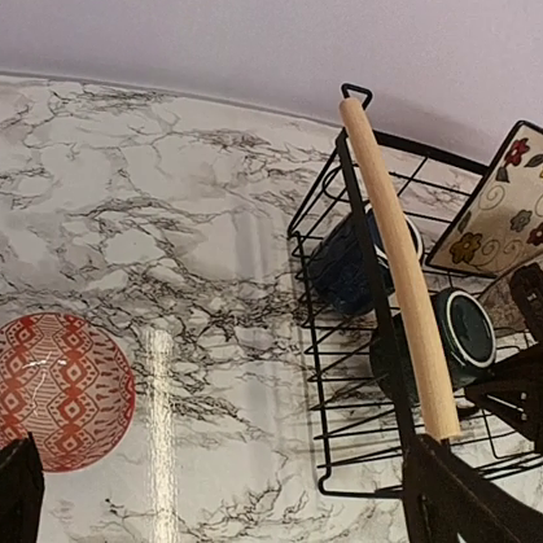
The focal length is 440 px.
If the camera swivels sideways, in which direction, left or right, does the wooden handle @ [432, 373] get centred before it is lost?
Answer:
right
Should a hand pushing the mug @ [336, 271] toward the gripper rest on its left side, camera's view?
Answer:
no
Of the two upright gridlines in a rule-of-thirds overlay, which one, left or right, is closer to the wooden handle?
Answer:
right
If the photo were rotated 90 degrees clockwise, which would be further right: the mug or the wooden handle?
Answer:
the mug
